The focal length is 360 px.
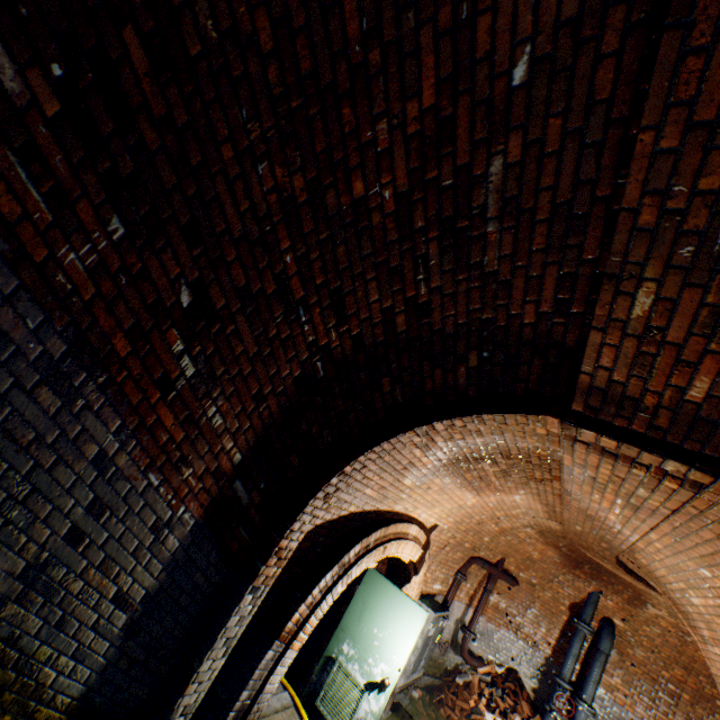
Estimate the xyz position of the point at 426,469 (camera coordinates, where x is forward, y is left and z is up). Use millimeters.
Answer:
(4258, -792, -1297)

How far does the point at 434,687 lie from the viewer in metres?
8.19

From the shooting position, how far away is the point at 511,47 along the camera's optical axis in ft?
5.72

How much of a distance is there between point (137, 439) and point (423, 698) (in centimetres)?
916

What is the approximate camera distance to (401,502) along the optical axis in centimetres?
477

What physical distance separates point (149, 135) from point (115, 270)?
68 centimetres

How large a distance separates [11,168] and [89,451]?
56.2 inches

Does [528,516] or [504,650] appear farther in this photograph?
[504,650]

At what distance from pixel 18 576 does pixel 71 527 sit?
0.31 metres

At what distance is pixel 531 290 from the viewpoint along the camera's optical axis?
2.38 meters

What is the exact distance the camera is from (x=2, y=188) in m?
1.50

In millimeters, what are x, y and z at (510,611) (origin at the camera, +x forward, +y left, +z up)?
(9133, -3810, -6379)

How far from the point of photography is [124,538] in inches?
92.3

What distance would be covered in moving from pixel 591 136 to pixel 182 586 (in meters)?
3.99

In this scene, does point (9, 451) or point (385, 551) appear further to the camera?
point (385, 551)

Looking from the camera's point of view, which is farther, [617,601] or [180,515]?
[617,601]

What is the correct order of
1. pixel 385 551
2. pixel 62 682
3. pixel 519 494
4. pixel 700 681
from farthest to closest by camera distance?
1. pixel 700 681
2. pixel 519 494
3. pixel 385 551
4. pixel 62 682

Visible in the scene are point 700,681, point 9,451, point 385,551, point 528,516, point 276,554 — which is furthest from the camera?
point 700,681

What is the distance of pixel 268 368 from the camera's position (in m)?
2.66

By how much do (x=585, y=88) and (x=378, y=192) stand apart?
1119mm

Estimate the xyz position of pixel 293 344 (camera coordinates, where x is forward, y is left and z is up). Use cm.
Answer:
(266, 49, 11)

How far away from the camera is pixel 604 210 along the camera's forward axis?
77.3 inches

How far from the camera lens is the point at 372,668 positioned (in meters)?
5.03
